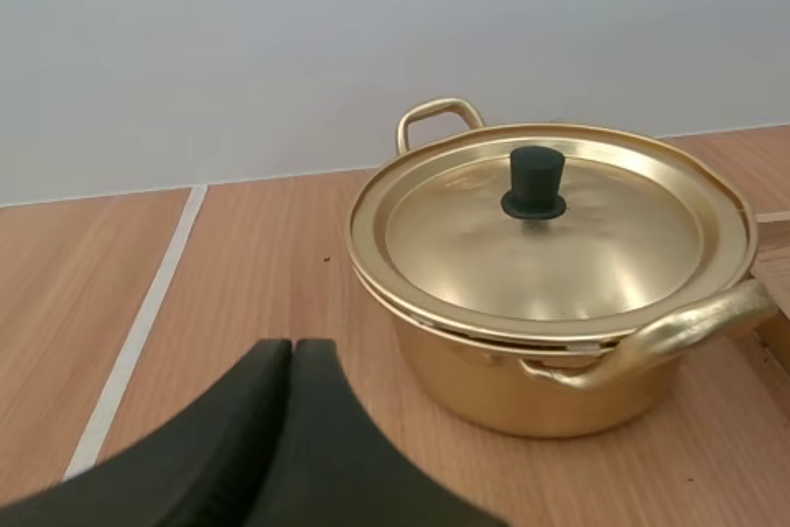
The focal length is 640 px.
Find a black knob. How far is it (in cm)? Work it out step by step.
Position in the image: (535, 180)
Opposite edges: (533, 145), (533, 219)
Span in the image = 219 - 145 = 74 px
True span ~ 3.2 cm
Depth = focal length * true span / span in the image = 640 * 3.2 / 74 = 27.7 cm
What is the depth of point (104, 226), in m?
0.472
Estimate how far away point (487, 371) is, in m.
0.239
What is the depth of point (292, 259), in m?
0.405
